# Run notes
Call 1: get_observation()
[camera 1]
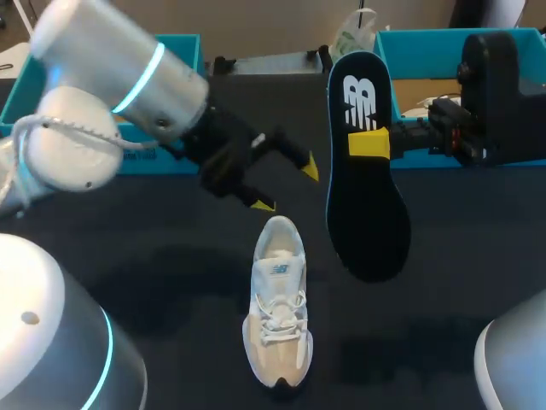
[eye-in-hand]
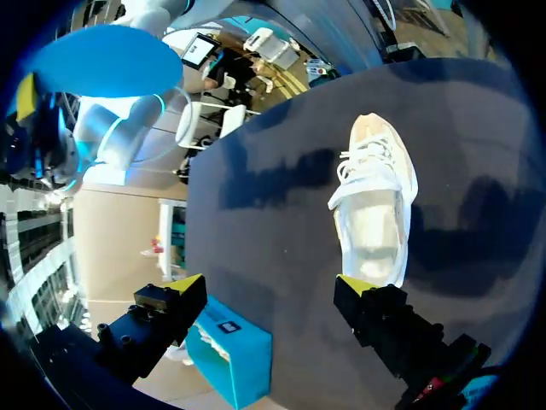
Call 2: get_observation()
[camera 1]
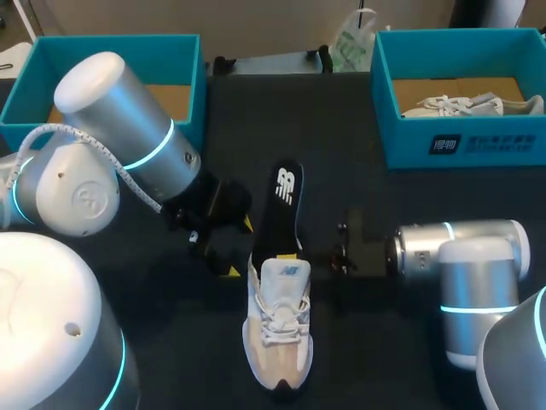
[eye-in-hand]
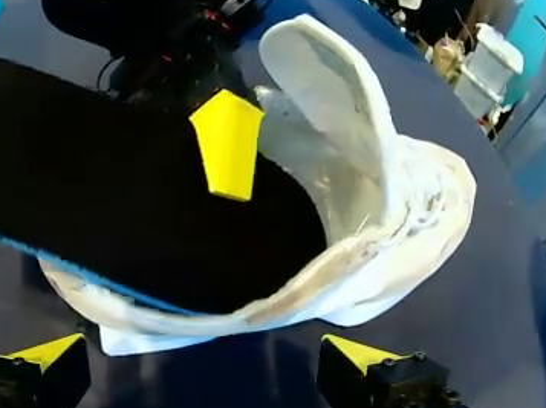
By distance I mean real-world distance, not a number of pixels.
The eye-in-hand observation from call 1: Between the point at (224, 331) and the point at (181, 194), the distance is 200.9 centimetres.
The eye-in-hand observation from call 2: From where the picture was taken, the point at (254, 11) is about 14.9 centimetres away.
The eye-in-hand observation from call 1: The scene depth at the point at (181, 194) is 206.4 centimetres.
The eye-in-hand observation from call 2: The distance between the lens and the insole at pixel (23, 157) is 6.6 centimetres.
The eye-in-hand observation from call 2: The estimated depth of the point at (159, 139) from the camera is 10.7 centimetres.
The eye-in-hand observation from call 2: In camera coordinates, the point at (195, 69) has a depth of 13.9 centimetres.
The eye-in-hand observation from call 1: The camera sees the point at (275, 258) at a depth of 42.0 centimetres.
